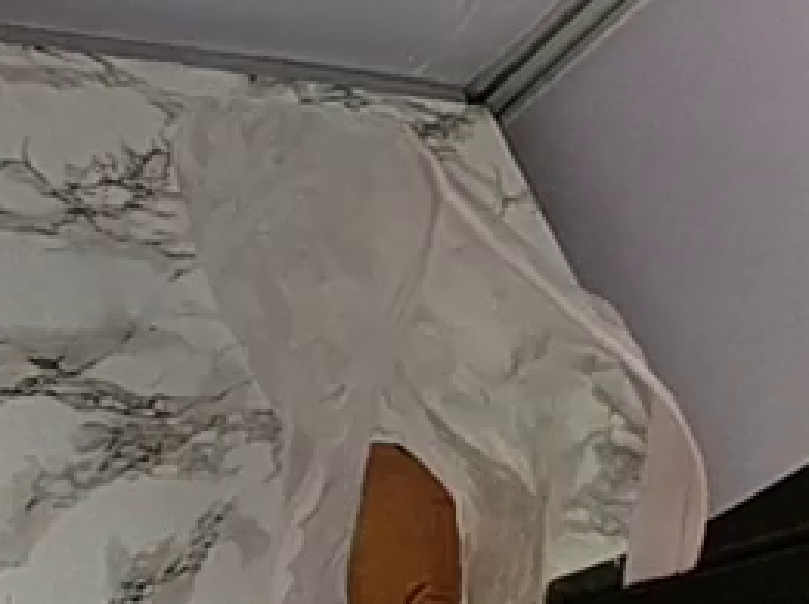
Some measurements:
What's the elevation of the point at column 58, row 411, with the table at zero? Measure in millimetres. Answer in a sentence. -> Measured up from the table, the point at column 58, row 411 is at 0 millimeters.
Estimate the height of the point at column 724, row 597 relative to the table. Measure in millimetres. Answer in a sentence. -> The point at column 724, row 597 is 278 millimeters above the table.
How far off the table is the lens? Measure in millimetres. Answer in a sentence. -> The lens's height over the table is 395 millimeters.
